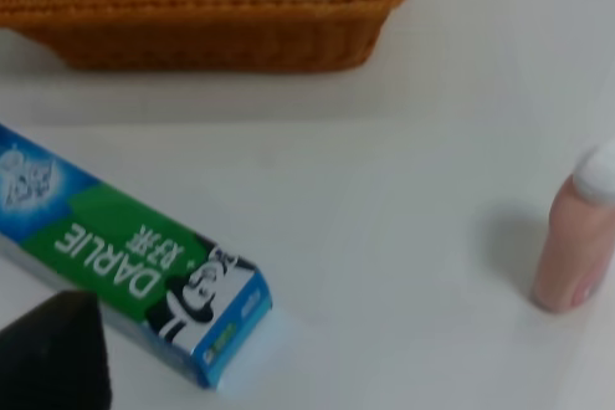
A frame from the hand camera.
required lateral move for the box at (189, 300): left
